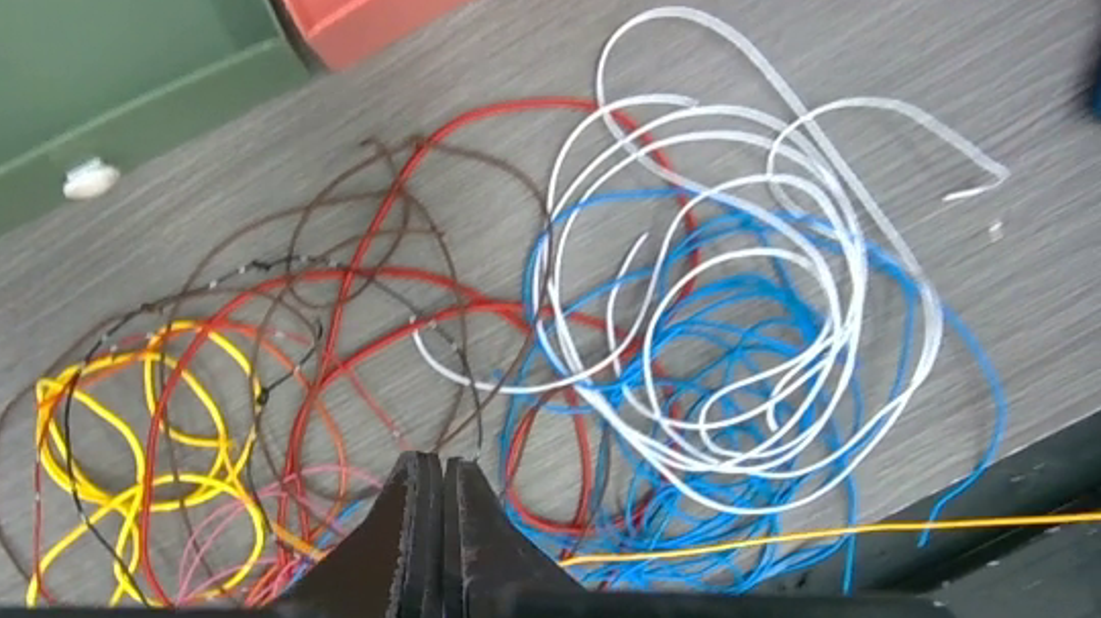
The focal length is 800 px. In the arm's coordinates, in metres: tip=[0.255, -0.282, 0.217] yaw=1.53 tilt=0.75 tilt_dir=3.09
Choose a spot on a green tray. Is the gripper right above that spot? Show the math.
Green tray: at (11, 31)
Where the gripper would land: (441, 359)
Error right in the image ≈ -0.175 m
Error up in the image ≈ 0.134 m
Image right, in the arm's axes = (cos(yaw), sin(yaw)) = (cos(1.53), sin(1.53)) = (0.041, 0.999)
Image up, in the arm's axes = (-sin(yaw), cos(yaw)) = (-0.999, 0.041)
Move = error right × image right + error up × image up = -0.175 × (0.041, 0.999) + 0.134 × (-0.999, 0.041) = (-0.141, -0.169) m
New position = tip + move = (0.255, -0.282) + (-0.141, -0.169) = (0.114, -0.451) m
Length of the move = √((-0.141)² + (-0.169)²) = 0.220 m
Lined up (within 0.02 m)? 0.220 ≥ 0.02, so no
